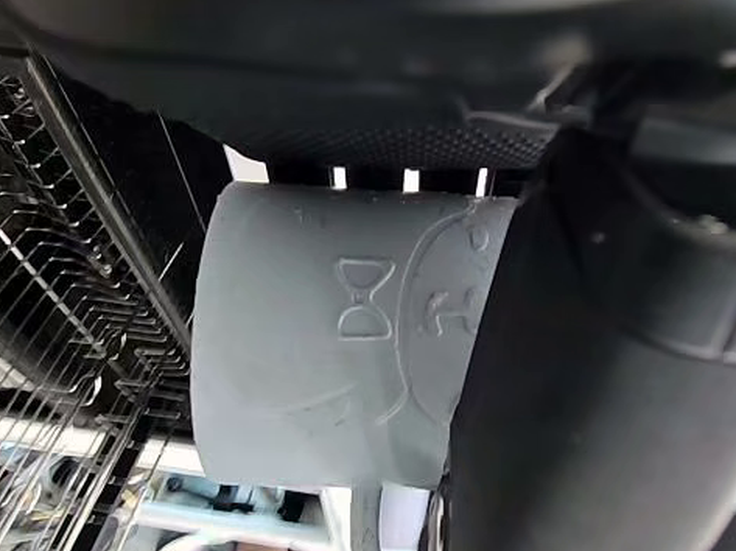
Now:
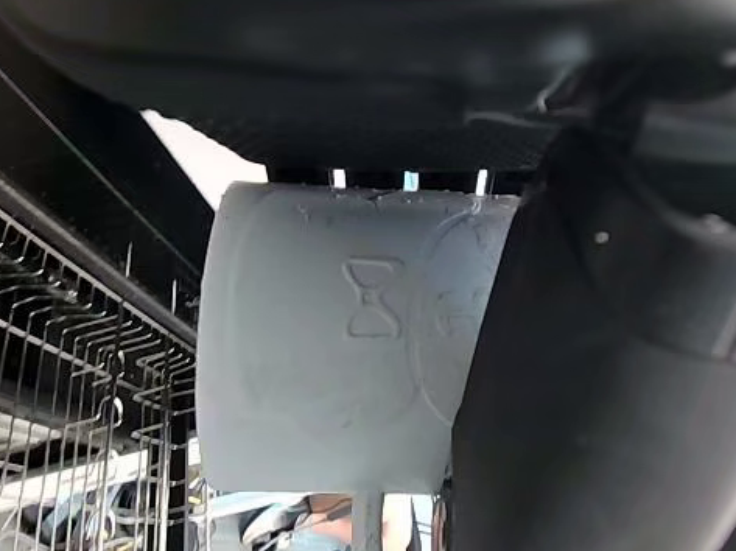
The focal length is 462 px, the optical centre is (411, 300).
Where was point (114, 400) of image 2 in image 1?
[96, 379]
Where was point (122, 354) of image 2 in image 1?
[125, 338]
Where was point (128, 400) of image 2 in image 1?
[109, 384]
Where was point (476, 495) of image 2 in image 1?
on the gripper
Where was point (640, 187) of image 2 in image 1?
on the gripper
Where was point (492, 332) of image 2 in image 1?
on the gripper
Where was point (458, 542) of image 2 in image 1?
on the gripper
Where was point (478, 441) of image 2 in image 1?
on the gripper
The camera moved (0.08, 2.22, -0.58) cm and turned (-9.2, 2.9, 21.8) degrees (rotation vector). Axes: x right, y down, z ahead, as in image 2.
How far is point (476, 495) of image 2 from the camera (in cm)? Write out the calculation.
Match in image 1: it moves with the camera, so can't triangulate
Depth by eye ≈ 6.2 cm
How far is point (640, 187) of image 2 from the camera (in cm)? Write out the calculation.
Match in image 1: it moves with the camera, so can't triangulate
Depth by eye ≈ 4.3 cm
